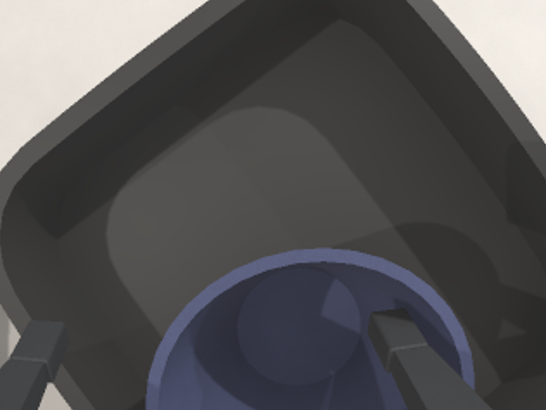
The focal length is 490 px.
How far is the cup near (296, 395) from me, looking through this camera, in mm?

183

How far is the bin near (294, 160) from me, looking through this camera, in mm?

196

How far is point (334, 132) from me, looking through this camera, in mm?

195

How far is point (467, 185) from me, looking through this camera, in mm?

195

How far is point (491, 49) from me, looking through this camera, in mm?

198

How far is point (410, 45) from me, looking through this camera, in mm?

171

